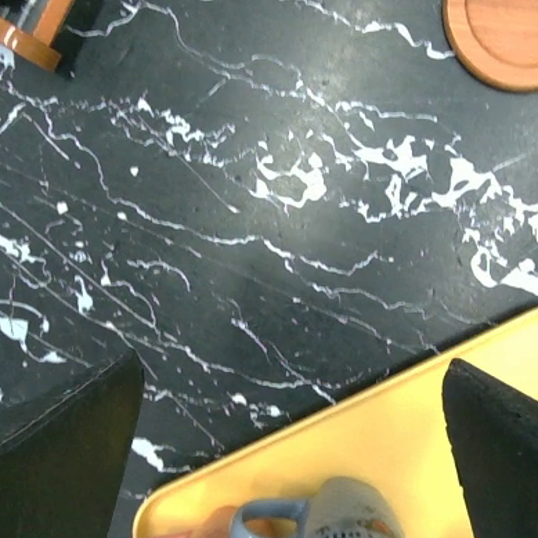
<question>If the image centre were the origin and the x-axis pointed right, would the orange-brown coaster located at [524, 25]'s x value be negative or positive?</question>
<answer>Positive.</answer>
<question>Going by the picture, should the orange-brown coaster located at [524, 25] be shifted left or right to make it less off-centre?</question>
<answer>Left.</answer>
